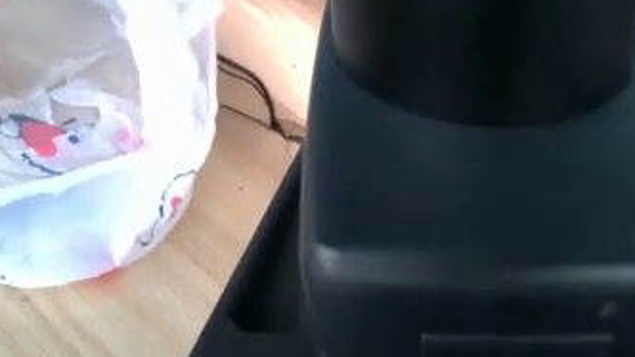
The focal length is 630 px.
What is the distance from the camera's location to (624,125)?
5.8cm

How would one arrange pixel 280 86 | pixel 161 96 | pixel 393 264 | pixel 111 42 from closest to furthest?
pixel 393 264, pixel 161 96, pixel 111 42, pixel 280 86

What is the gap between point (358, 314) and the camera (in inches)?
2.09

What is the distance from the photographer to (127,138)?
19.06 inches

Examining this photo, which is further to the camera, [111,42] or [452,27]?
[111,42]

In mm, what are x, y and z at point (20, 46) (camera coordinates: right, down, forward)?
(-229, -103, 524)

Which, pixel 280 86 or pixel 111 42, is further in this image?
pixel 280 86

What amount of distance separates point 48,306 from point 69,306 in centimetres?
1.0

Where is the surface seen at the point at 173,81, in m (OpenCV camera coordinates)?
(-0.098, -0.068, 0.454)

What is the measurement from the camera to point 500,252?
50mm

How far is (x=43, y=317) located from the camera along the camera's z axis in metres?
0.343

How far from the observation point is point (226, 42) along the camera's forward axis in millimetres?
713

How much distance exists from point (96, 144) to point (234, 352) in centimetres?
41.9

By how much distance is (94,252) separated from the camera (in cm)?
36.6

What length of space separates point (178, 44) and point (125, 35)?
9.7 centimetres

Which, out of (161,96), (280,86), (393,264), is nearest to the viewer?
(393,264)

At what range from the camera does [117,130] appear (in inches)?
19.21

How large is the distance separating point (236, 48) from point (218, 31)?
2.8 centimetres

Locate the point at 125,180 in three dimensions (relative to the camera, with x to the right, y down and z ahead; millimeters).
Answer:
(-112, 1, 391)

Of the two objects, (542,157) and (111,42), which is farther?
(111,42)

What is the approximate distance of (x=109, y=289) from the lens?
37.6 cm

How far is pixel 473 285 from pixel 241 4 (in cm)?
67.8
